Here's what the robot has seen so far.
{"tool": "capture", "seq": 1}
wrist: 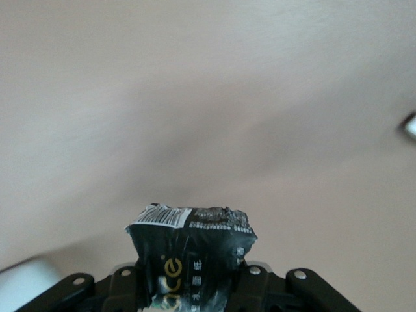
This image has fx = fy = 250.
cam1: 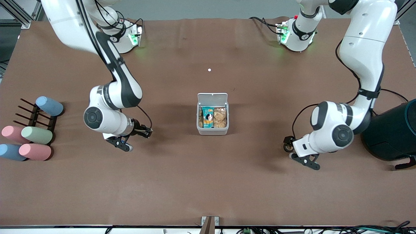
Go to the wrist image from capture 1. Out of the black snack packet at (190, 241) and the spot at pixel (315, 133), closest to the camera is the black snack packet at (190, 241).
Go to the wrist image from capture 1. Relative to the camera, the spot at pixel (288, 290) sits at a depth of 10.3 centimetres.
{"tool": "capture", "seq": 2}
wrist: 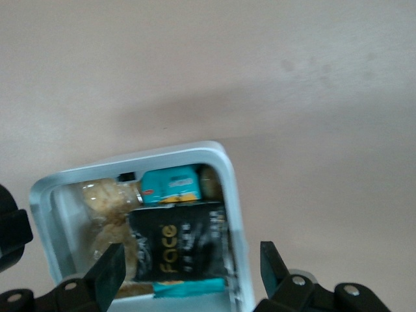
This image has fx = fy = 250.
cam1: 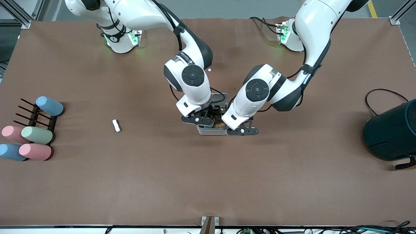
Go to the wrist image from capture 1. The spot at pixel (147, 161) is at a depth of 25.0 centimetres.
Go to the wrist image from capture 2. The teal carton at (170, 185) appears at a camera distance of 20.9 centimetres.
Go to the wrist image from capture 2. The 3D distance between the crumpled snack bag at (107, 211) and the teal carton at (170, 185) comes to 6.4 centimetres.
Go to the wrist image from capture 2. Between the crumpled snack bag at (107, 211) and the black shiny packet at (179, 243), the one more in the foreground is the black shiny packet.
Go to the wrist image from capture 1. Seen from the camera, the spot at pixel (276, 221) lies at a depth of 26.2 centimetres.
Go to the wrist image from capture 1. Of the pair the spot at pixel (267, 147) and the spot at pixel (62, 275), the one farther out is the spot at pixel (62, 275).
